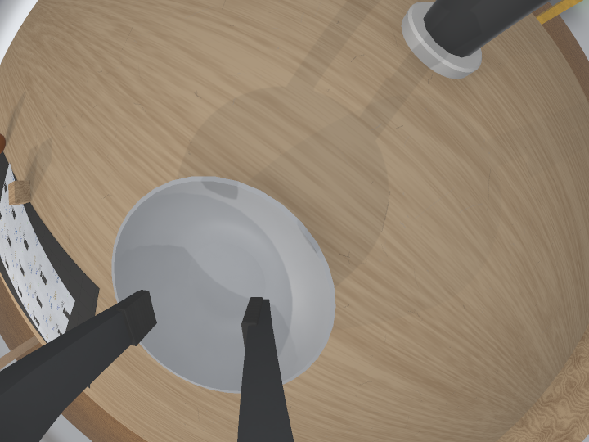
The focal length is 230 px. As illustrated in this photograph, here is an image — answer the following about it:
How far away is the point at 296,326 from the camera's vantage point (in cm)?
17.2

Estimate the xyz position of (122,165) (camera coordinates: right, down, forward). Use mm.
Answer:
(-165, -53, 179)

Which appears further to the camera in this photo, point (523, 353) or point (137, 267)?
point (523, 353)

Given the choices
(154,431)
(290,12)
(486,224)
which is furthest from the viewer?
(154,431)

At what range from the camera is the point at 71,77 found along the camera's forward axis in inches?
6.44

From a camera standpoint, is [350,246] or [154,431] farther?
[154,431]

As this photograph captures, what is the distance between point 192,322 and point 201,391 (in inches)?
4.40

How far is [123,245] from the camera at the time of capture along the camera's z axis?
0.470 ft

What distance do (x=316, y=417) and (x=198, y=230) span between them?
0.255 metres

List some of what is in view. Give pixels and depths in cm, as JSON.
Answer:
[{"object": "bowl", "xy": [216, 276], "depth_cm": 18.6}]

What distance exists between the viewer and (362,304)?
192 mm

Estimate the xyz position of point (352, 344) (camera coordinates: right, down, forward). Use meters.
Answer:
(0.055, 0.117, 0.197)

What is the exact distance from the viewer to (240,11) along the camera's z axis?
0.523 feet

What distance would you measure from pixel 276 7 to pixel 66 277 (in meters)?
0.394

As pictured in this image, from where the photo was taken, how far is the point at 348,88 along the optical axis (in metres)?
0.170

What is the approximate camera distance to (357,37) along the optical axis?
162mm

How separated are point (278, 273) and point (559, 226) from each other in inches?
15.67

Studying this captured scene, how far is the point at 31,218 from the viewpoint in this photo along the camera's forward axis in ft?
0.612
